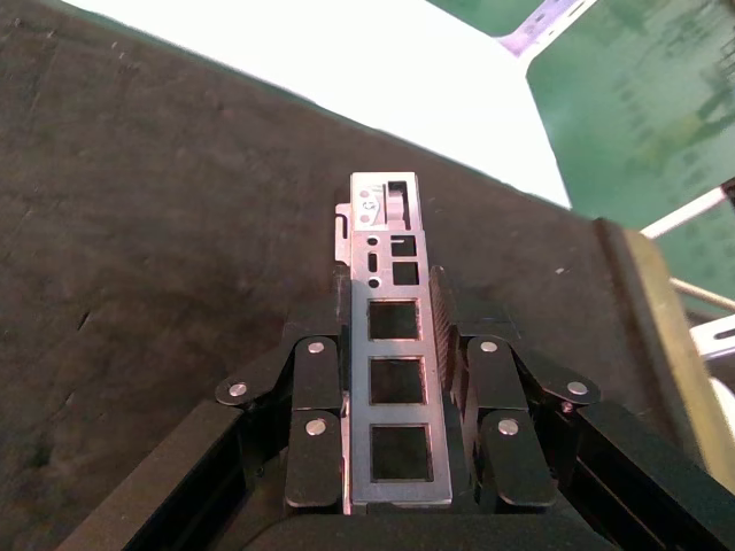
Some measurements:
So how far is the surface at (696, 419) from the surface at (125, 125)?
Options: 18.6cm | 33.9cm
33.9cm
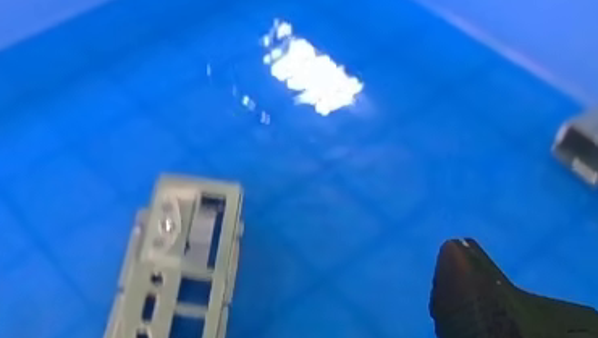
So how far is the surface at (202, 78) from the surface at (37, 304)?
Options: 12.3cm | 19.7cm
12.3cm
